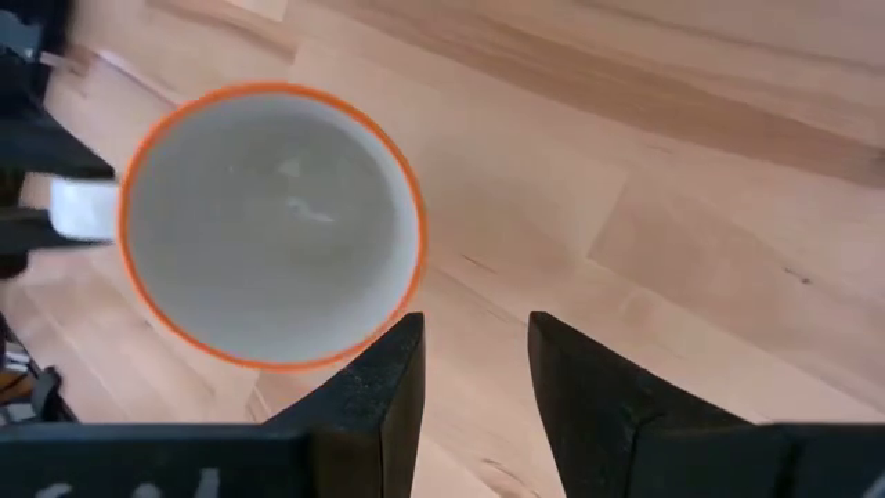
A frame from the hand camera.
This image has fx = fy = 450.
Which way is the handle, left or right of the gripper jaws?
left
